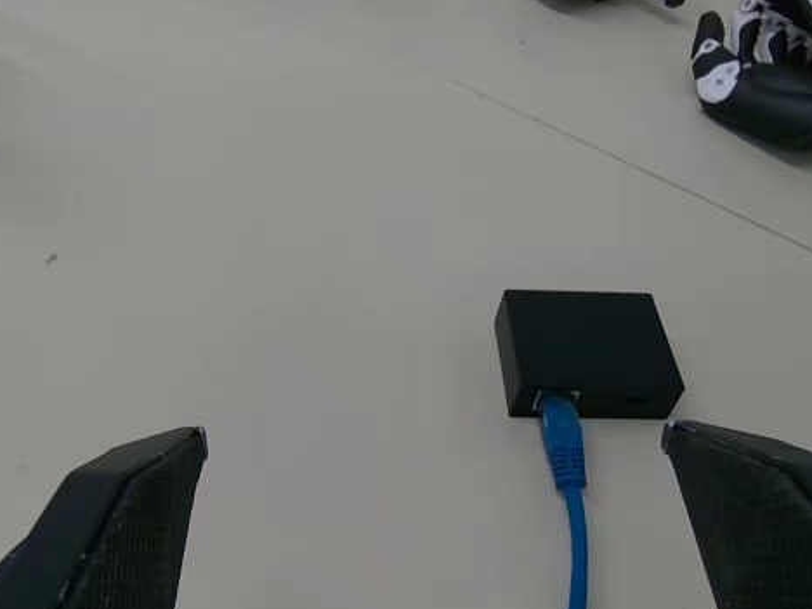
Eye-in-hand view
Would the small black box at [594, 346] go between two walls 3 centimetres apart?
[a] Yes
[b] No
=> [b]
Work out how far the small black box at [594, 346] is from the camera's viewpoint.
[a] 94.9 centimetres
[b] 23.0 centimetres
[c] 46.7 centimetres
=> [b]
